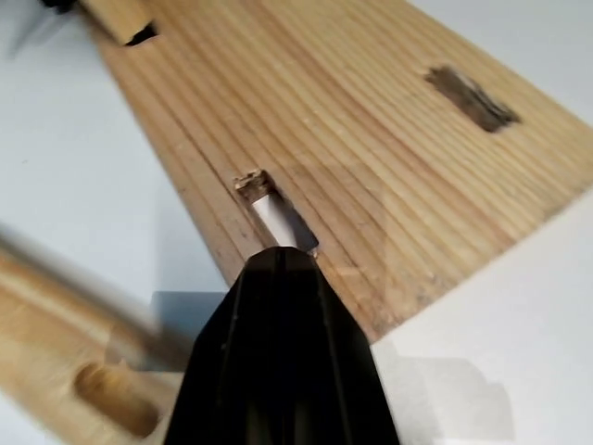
**Tell me the distance between the spot at (239, 19) and the spot at (412, 282). I need it in centimeters.**
Roughly 16.6 cm.

**Please determine whether the spot at (239, 19) is closer to the camera than the spot at (460, 236). (yes/no)**
No.

**I'm trying to tell which is farther from the camera, the spot at (412, 282) or the spot at (235, 141).**
The spot at (235, 141) sits farther back.

**Tell me the distance from the camera to the spot at (19, 222). I need it in centimeters.**
The depth is 12.6 cm.

